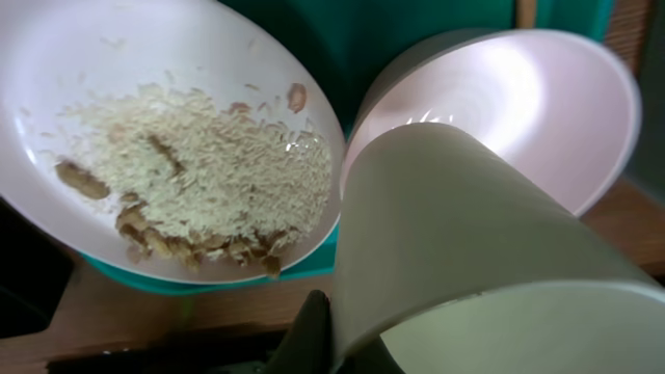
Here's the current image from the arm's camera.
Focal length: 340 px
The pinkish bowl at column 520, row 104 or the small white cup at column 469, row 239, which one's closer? the small white cup
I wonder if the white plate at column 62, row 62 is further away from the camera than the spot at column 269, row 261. no
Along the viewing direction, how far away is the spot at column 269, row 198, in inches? ~7.7 in
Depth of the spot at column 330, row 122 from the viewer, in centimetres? ~16.3 cm
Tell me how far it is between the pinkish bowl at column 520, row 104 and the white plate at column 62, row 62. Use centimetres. ~21.2 cm
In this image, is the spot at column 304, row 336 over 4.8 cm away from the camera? yes
